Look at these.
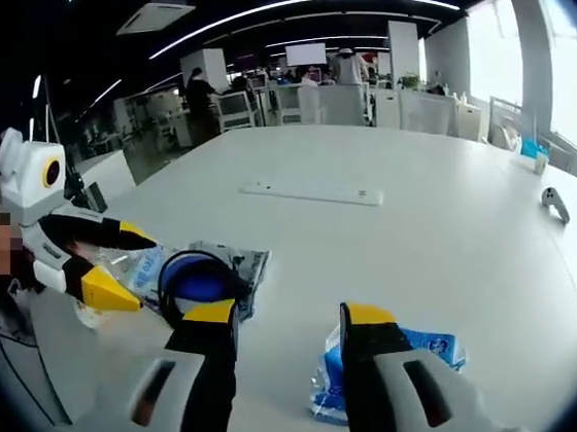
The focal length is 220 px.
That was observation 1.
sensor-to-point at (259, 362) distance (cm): 18.4
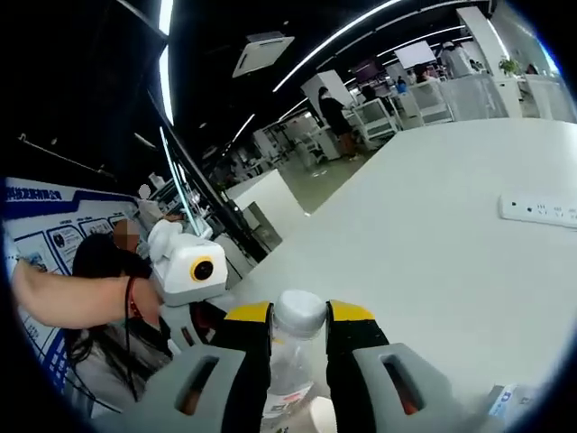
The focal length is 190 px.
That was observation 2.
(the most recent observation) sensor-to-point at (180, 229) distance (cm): 18.4
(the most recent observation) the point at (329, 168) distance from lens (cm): 358.6
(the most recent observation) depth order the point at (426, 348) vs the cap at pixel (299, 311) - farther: point at (426, 348)
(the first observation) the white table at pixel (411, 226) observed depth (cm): 32.0
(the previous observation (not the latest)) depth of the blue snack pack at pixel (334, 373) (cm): 14.9
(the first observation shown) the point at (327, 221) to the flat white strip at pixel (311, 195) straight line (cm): 9.3
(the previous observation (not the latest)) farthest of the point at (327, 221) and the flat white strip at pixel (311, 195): flat white strip at pixel (311, 195)
